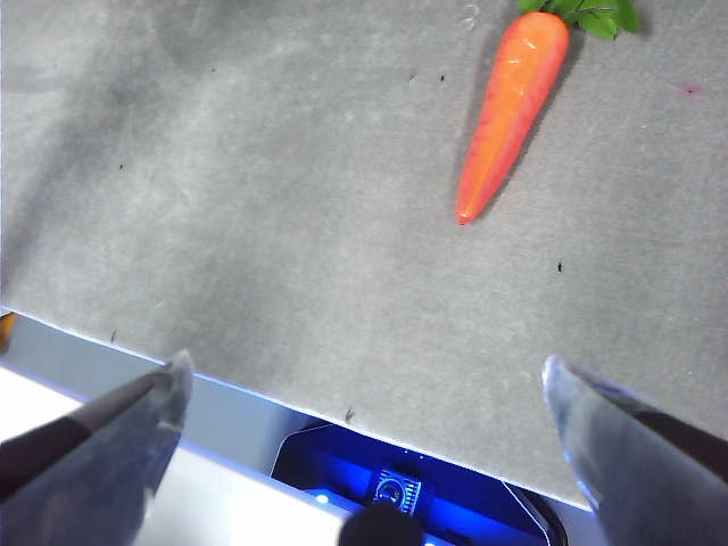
left or right from the jaws to the carrot at [512, 108] - Right.
the carrot at [512, 108] along-axis offset from the gripper tips - 8.5 inches.
wrist cam up-down from the gripper's centerline to the carrot at [512, 108] - 2.0 inches up.
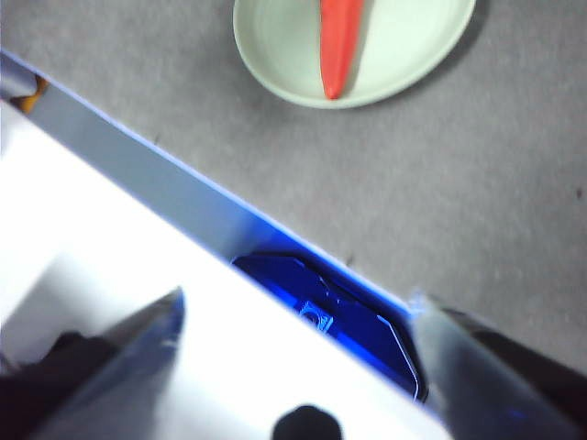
left or right from the jaws to the plate at [274, 55] - Left.
the plate at [274, 55] along-axis offset from the gripper tips - 11.2 inches.
wrist cam up-down from the gripper's centerline to the plate at [274, 55] - 2.9 inches up.
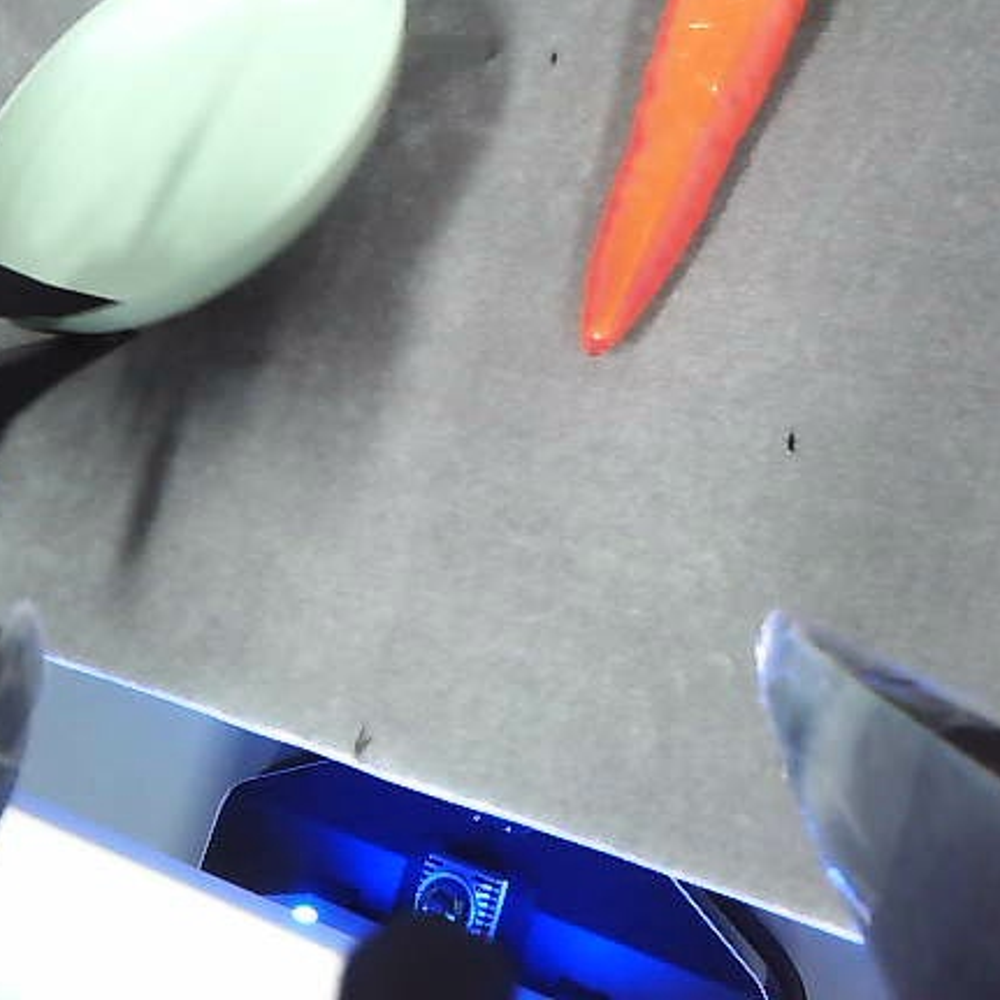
left or right from the jaws to the plate at [196, 107] - Left.
the plate at [196, 107] along-axis offset from the gripper tips - 12.4 inches.
wrist cam up-down from the gripper's centerline to the carrot at [694, 117] - 1.9 inches up.
